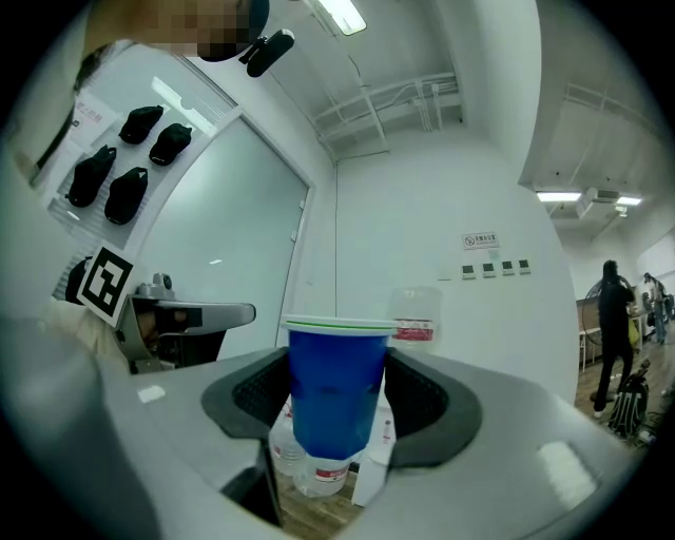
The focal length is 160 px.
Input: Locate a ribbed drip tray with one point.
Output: Not found.
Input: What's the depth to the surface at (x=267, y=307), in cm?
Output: 101.7 centimeters.
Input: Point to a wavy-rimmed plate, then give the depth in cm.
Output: Not in view.
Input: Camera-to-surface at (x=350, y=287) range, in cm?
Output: 122.8 centimeters.
